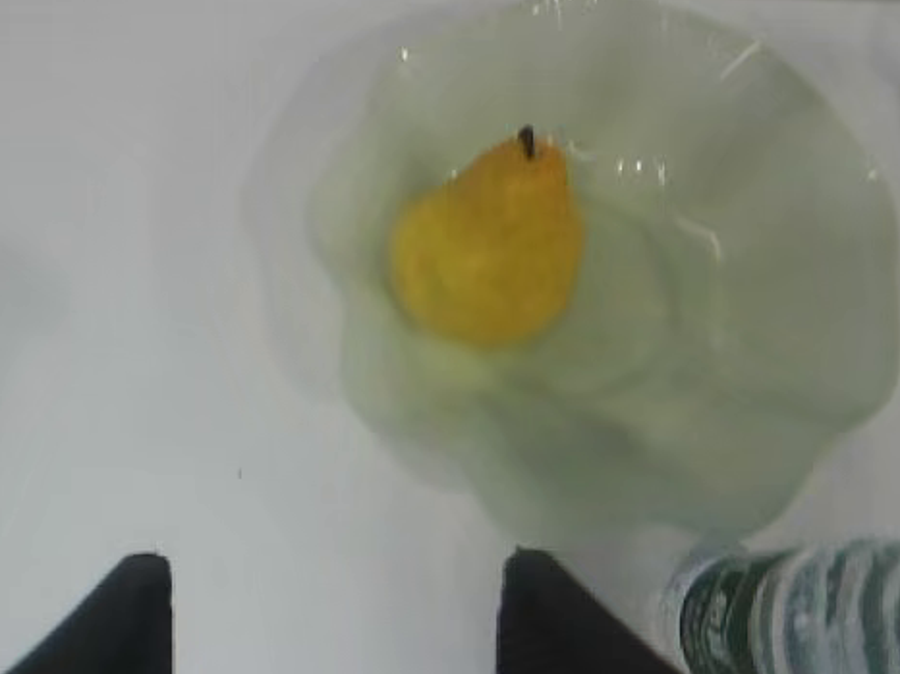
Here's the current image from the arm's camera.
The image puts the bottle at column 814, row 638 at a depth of twenty-five centimetres.
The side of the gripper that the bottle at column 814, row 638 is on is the right.
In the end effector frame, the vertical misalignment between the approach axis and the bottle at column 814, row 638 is eight centimetres down.
